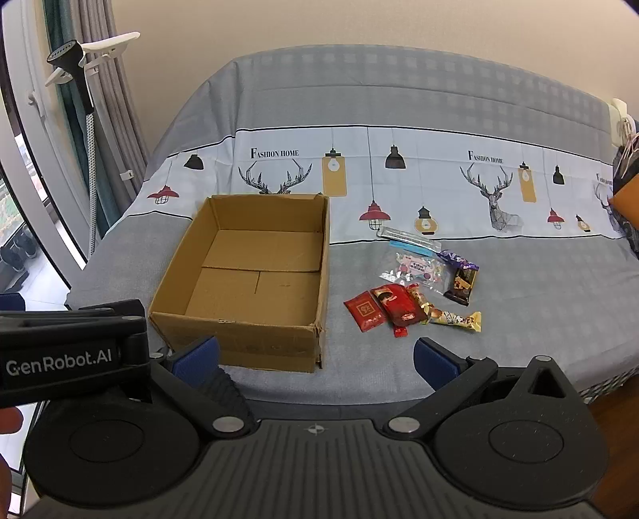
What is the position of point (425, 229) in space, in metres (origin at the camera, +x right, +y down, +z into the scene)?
(0.269, -0.102, 0.724)

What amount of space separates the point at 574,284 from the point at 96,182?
4.624ft

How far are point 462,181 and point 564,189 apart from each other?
0.438 metres

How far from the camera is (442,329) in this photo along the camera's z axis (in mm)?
530

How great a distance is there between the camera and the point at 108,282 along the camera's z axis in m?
0.430

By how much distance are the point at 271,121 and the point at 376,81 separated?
313 millimetres

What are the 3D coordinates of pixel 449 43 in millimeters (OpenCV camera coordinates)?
(421, -733, 691)

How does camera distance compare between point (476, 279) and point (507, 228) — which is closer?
point (476, 279)

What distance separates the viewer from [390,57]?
0.672 meters

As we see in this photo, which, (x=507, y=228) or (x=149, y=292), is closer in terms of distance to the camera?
(x=149, y=292)

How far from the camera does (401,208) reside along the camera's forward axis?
740 mm

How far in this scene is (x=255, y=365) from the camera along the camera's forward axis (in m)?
0.490

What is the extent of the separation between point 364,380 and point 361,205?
44.3cm

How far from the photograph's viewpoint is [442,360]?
0.359 ft

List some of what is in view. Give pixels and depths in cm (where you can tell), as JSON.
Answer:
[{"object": "garment steamer pole", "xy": [86, 104]}, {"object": "orange bag", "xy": [627, 200]}, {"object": "flat red packet", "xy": [366, 310], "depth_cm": 56.6}, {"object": "gold-ended bar", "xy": [455, 318], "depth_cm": 52.1}, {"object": "red wrapped bar", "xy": [399, 306], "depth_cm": 56.1}, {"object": "purple-brown packet", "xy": [461, 280], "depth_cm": 59.7}]

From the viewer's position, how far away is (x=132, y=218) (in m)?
0.536

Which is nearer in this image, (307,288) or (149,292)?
(149,292)

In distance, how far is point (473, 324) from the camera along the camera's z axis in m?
0.511
